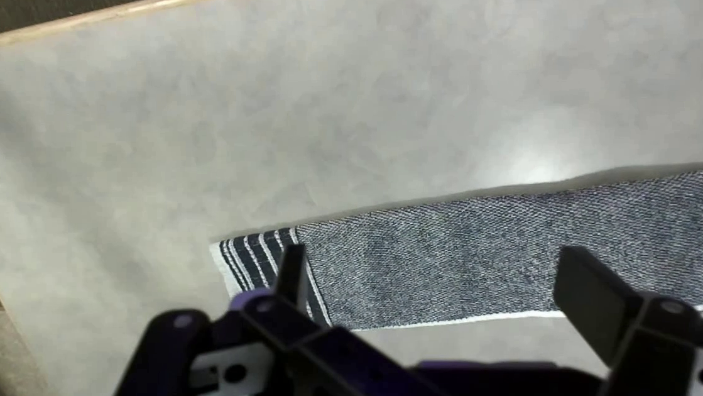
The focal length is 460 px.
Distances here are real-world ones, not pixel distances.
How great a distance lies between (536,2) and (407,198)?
21.2cm

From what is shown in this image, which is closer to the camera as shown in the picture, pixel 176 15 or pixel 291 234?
pixel 176 15

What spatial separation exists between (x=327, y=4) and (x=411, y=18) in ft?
0.25

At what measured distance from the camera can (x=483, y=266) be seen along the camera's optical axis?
1.582 ft

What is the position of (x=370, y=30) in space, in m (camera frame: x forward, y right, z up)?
(0.424, 0.017, 0.153)

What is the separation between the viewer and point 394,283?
51.1cm

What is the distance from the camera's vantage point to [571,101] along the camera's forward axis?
41.8 cm

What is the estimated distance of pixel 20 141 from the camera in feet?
1.78

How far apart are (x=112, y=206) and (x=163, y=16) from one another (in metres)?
0.24

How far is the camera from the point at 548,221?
43.9cm

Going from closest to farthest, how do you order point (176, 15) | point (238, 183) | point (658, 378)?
point (658, 378)
point (176, 15)
point (238, 183)

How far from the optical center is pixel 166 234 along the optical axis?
1.837ft

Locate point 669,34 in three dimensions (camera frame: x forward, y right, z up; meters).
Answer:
(0.385, 0.262, 0.134)

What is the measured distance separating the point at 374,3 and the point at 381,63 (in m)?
0.05

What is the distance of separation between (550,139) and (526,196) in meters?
0.06

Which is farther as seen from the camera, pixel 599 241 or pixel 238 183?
pixel 238 183

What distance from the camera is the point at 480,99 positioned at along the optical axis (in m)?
0.43

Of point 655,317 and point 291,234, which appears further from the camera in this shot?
point 291,234

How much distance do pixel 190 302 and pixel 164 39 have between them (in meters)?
0.32

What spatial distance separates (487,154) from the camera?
450 mm

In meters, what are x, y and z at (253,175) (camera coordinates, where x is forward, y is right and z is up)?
(0.505, -0.107, 0.025)

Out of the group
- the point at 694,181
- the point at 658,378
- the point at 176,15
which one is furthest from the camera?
the point at 176,15

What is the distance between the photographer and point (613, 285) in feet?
0.42
